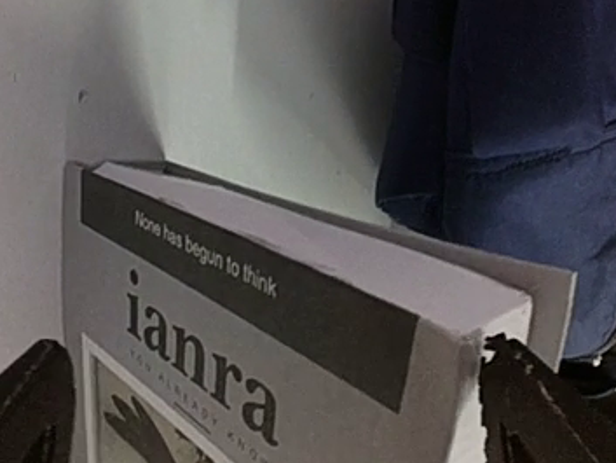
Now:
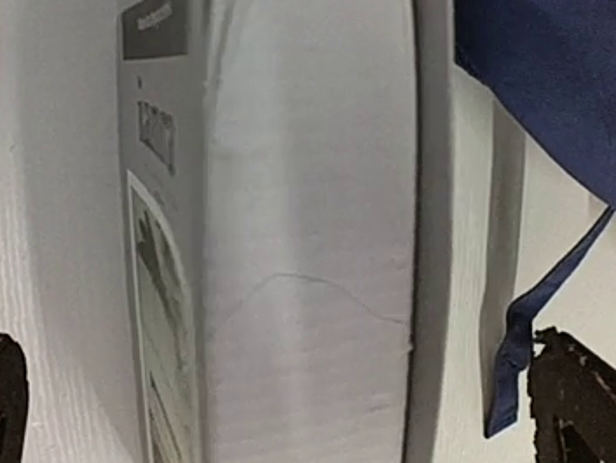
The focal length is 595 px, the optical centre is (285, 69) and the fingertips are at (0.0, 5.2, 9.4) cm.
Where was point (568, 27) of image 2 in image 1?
[546, 239]
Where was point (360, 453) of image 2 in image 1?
out of view
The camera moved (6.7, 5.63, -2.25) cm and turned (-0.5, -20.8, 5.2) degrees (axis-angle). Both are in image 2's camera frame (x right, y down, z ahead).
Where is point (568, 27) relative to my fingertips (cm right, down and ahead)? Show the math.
In image 1: (546, 239)
Lens distortion: large, but it mostly cancels out here
Without the rotation = (546, 239) rotated by (0.5, 20.8, -5.2) degrees = (889, 239)
Shift in x = 889 - 568 = 321 px
Pixels from centre = 889 - 285 = 604 px
Depth = (focal length * move right - pixels from centre * move ahead) / shift = (595 * 6.7 - 604 * (-2.25)) / 321 = (3986.5 - (-1359)) / 321 = 5345.5 / 321 = 16.7 cm
Right of the camera ≈ 8.6 cm
Down from the camera ≈ -1.3 cm
From the fingertips = (right, down, depth) - fingertips = (8.6, -1.3, 16.7) - (0.0, 5.2, 9.4) = (8.6, -6.5, 7.3) cm
Between the fingers? no
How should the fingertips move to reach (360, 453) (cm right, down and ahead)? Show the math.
In image 1: out of view, so can't triangulate
Estimated depth ≈ 9.9 cm
Right of the camera ≈ 1.5 cm
Down from the camera ≈ 7.5 cm
From the fingertips = (right, down, depth) - fingertips = (1.5, 7.5, 9.9) - (0.0, 5.2, 9.4) = (1.5, 2.3, 0.5) cm
Between the fingers? no
